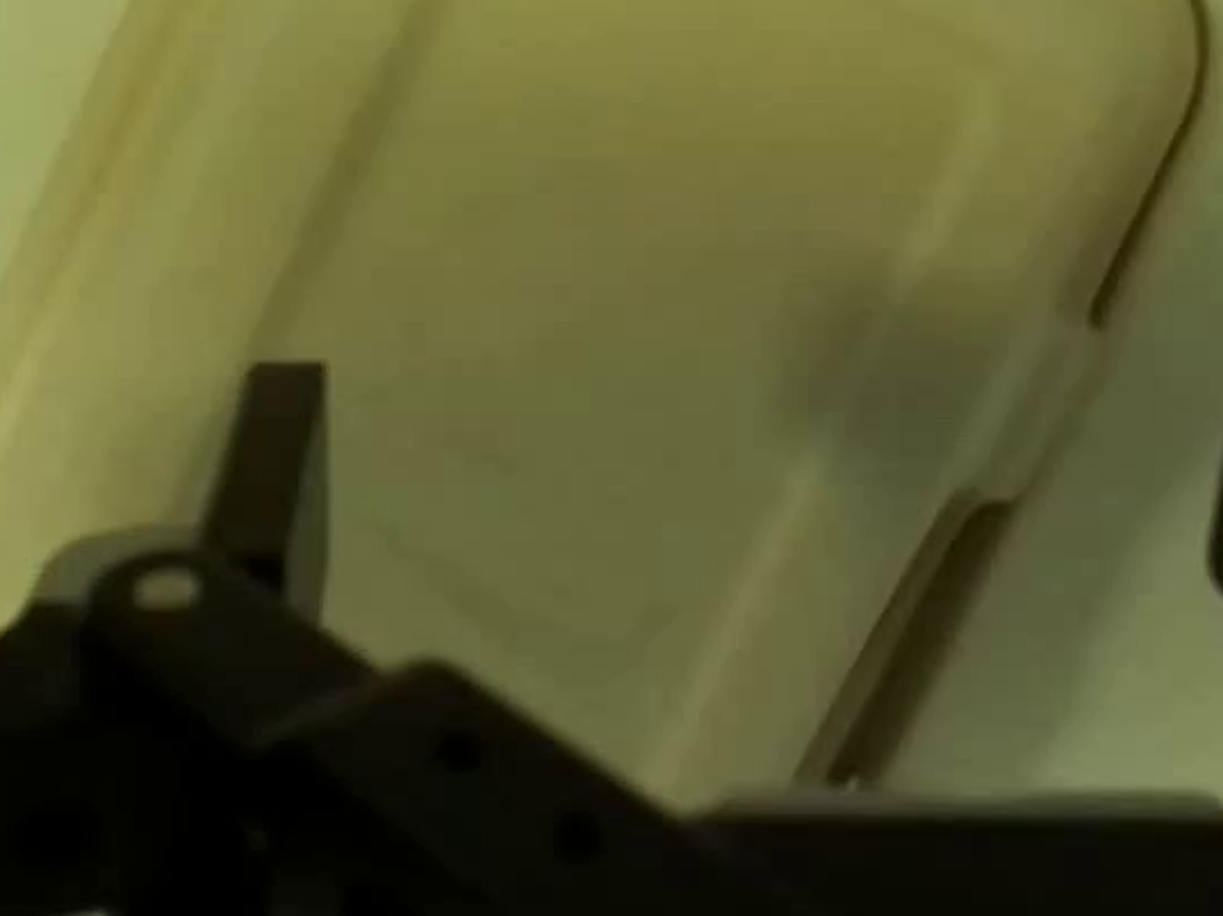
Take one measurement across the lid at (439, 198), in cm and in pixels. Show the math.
Physical size ≈ 18.1 cm
Edges: (112, 48), (1027, 468)
Size in the image = √((1027 − 112)² + (468 − 48)²) = 1007 px
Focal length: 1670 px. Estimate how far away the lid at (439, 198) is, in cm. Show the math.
Depth = focal length × physical size ÷ size in the image = 1670 × 18.1 ÷ 1007 = 30.0 cm
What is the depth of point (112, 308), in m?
0.294
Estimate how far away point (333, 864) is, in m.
0.092
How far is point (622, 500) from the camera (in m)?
0.300
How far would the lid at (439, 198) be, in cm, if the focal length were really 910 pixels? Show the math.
Depth = focal length × physical size ÷ size in the image = 910 × 18.1 ÷ 1007 = 16.4 cm
